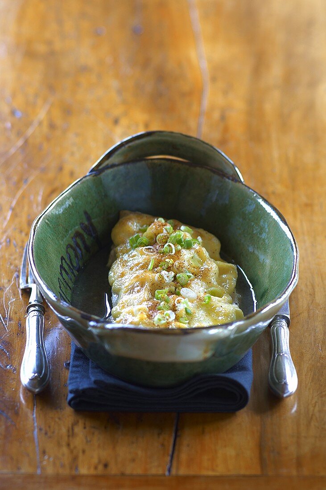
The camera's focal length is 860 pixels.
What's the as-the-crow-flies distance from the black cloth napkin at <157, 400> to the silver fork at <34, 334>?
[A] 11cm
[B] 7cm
[A]

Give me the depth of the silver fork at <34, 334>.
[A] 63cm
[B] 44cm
[A]

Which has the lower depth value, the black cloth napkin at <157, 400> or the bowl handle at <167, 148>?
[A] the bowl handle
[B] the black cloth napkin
[B]

